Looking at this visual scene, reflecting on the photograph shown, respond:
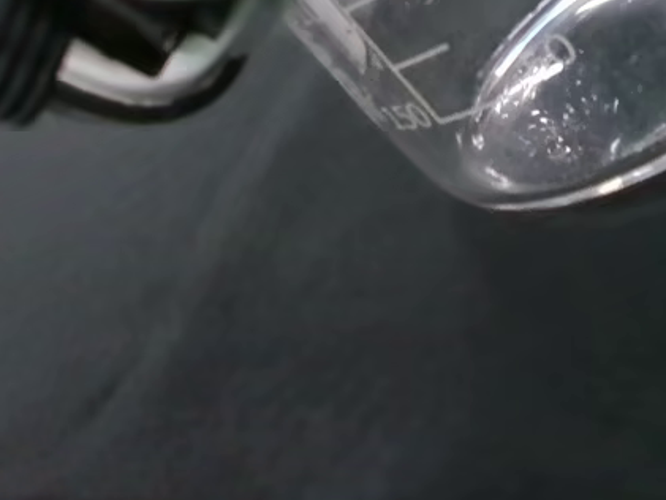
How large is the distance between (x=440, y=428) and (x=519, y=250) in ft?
0.085

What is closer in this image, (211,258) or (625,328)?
(625,328)

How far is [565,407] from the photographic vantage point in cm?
10.7

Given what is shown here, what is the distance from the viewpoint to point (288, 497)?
0.127 m

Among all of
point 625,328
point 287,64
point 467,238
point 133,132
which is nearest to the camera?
point 625,328

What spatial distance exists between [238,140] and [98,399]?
0.213 feet

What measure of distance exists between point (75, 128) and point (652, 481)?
24.5 cm

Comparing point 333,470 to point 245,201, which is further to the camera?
point 245,201

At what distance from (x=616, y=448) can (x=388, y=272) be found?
5.1 cm

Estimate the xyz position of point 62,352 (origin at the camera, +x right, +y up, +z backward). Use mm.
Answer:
(-57, -22, -203)

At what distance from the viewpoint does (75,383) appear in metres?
0.190

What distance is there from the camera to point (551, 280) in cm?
12.0

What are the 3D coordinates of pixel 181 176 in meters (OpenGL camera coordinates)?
(-0.035, 0.017, -0.220)

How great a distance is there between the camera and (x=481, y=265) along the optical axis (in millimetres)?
130

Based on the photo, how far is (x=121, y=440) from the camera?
0.539 ft

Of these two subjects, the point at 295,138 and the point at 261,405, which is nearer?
the point at 261,405

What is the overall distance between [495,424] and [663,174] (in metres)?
0.036

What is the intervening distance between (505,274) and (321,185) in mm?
55

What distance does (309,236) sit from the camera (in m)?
0.165

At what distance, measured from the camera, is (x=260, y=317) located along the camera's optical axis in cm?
15.9

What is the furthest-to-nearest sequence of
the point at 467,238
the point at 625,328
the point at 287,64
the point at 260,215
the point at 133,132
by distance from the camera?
the point at 133,132, the point at 287,64, the point at 260,215, the point at 467,238, the point at 625,328

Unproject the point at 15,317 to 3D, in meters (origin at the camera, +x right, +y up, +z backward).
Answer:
(-0.077, -0.016, -0.234)

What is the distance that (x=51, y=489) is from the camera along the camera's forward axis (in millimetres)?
170
